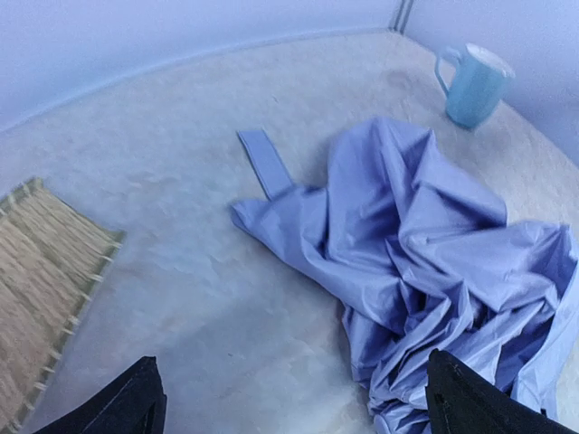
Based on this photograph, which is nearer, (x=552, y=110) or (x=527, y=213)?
(x=527, y=213)

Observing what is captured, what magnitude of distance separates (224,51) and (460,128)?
0.390 m

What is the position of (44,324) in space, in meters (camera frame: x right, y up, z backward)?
(-0.175, -0.076, -0.172)

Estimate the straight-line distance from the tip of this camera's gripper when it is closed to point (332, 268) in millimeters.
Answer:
116

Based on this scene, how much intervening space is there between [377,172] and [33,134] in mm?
399

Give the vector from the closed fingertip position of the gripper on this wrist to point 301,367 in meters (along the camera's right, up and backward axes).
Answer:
(0.006, -0.051, -0.107)

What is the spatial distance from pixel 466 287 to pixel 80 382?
261mm

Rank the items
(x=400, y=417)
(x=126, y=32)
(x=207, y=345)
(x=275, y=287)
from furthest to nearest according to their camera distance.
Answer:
(x=126, y=32)
(x=275, y=287)
(x=207, y=345)
(x=400, y=417)

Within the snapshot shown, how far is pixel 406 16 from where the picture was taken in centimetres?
68.3

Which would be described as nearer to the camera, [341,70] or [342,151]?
[342,151]

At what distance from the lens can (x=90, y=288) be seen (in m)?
0.177

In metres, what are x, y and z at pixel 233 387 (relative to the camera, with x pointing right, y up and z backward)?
(-0.037, -0.111, -0.186)

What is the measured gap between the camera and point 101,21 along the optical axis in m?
0.322

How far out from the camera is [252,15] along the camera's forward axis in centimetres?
47.1

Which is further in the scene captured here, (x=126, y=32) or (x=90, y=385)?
(x=126, y=32)

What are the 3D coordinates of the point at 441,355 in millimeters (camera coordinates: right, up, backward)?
(48, -44, -87)

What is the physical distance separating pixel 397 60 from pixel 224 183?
0.453m

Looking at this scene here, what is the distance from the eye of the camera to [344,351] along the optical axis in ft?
0.693

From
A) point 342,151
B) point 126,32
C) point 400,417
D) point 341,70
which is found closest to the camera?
point 400,417

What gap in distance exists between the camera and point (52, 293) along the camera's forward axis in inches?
7.24

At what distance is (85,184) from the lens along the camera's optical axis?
26.7 centimetres

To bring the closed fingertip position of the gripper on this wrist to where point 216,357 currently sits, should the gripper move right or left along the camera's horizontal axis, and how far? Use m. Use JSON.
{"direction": "left", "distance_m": 0.051}

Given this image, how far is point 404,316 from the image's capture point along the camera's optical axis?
0.192 metres

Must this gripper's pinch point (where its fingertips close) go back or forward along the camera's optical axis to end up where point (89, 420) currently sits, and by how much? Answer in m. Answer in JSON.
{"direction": "back", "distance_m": 0.040}

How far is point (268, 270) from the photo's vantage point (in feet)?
0.795

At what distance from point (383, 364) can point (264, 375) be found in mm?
77

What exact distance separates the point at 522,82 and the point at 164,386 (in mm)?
808
